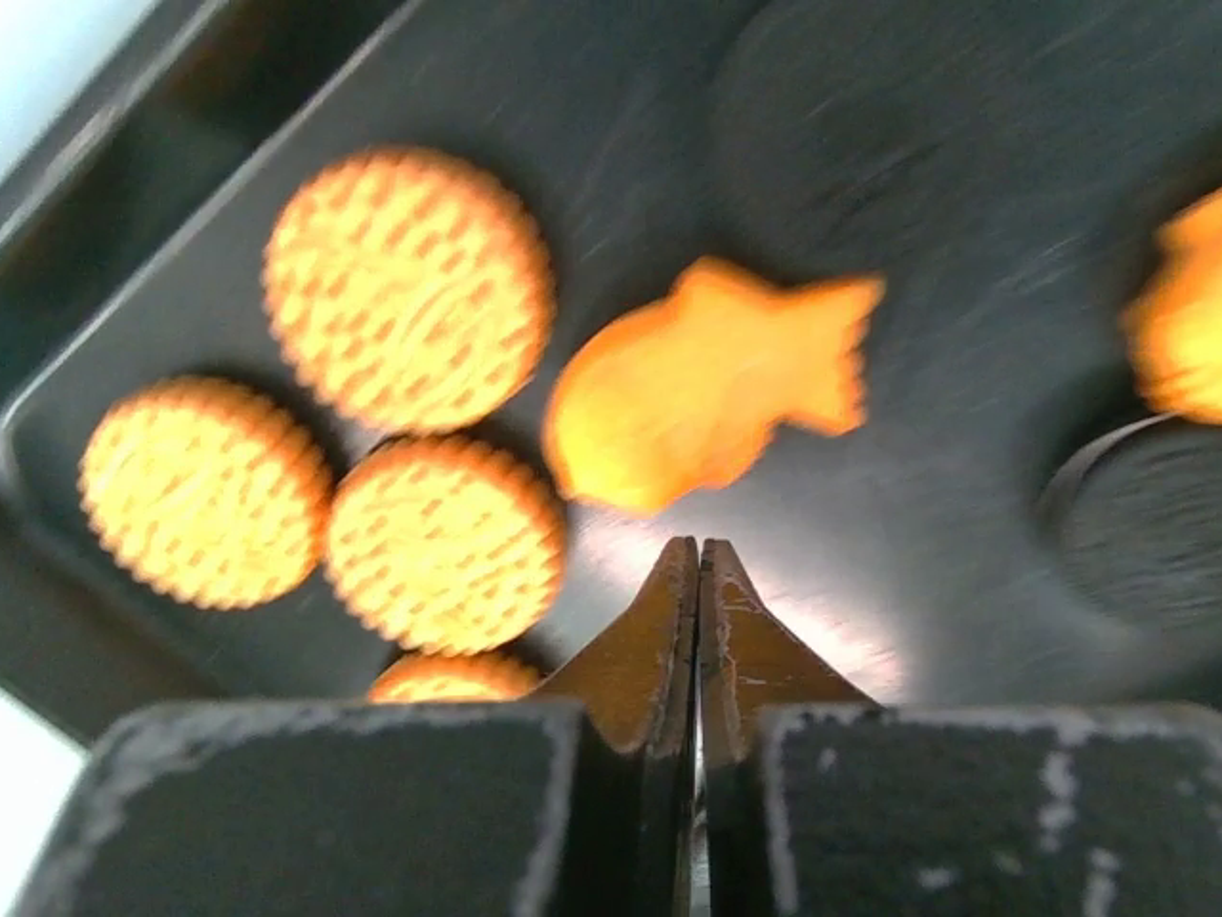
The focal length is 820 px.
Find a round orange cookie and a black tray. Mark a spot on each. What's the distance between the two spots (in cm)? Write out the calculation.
Round orange cookie: pixel (409, 281), depth ≈ 14.2 cm
Black tray: pixel (959, 144), depth ≈ 13.5 cm
Gap in the image plane ≈ 9.6 cm
Depth gap = 14.2 - 13.5 = 0.7 cm
Distance = sqrt(gap in the image plane^2 + depth gap^2) = sqrt(9.6^2 + 0.7^2) = 9.6 cm
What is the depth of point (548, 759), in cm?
3.3
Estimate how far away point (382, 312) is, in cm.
14.4
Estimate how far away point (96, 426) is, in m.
0.170
